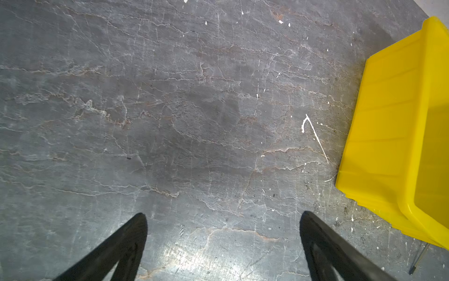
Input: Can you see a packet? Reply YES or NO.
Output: NO
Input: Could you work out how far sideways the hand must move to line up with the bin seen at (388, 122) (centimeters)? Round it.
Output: right 20 cm
